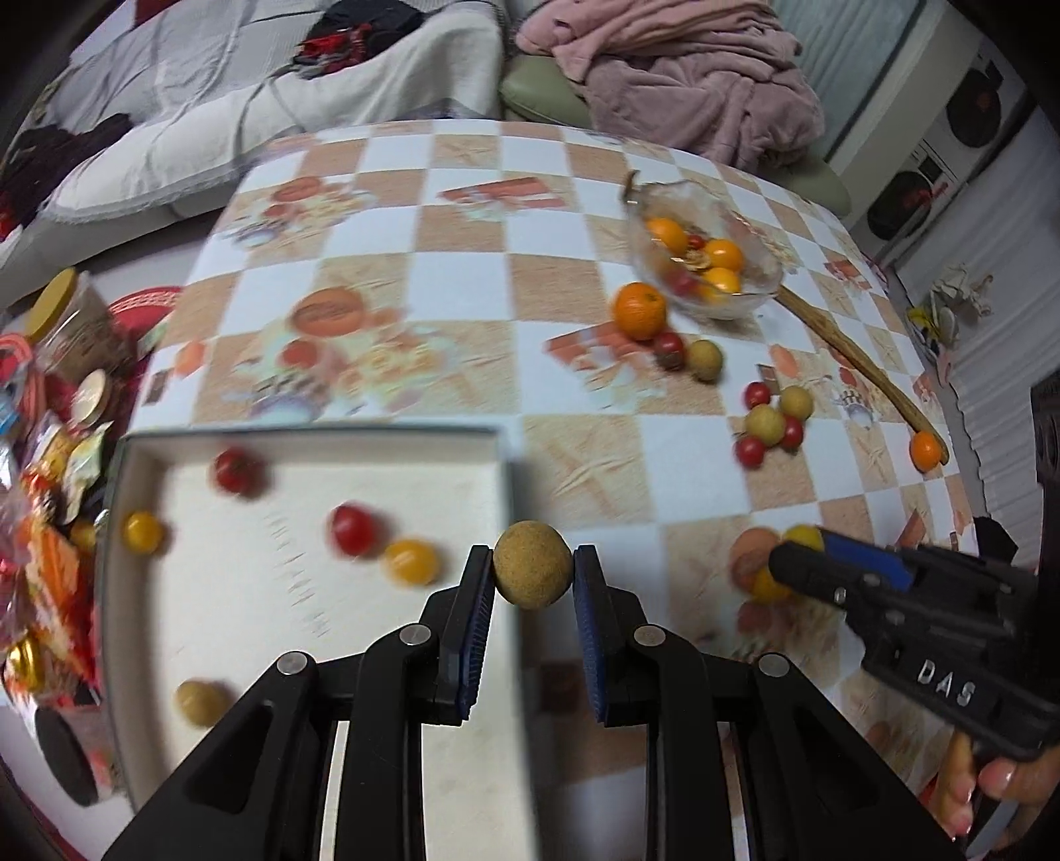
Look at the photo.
Prompt: Straight-line distance, the curved wooden stick at (x=853, y=357) to the tan round longan at (x=531, y=576)? No need to be exact.
Response: They're about 0.37m apart.

Prompt: open gripper how much for the tan round longan? No need to be exact.
Response: 0.02m wide.

Prompt: The white box is how far from the camera? No need to be exact.
Response: Roughly 0.16m from the viewpoint.

